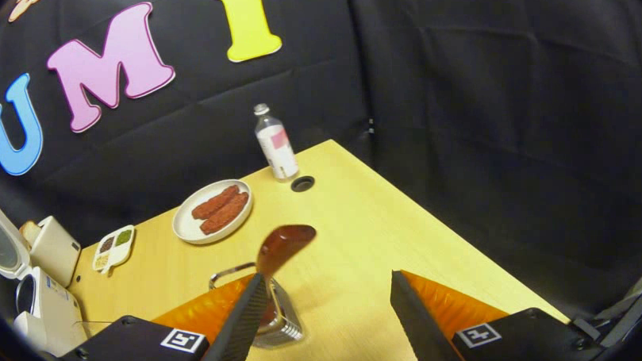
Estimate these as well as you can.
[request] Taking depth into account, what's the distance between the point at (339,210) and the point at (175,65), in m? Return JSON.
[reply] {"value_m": 0.588}
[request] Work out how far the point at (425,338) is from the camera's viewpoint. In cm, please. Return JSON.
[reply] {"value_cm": 8.0}
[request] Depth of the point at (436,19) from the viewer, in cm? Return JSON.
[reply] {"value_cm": 50.3}
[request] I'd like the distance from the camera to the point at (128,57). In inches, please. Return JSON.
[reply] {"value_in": 17.4}
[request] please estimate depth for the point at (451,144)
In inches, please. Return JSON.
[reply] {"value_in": 27.7}
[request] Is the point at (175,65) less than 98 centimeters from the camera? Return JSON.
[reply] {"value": true}
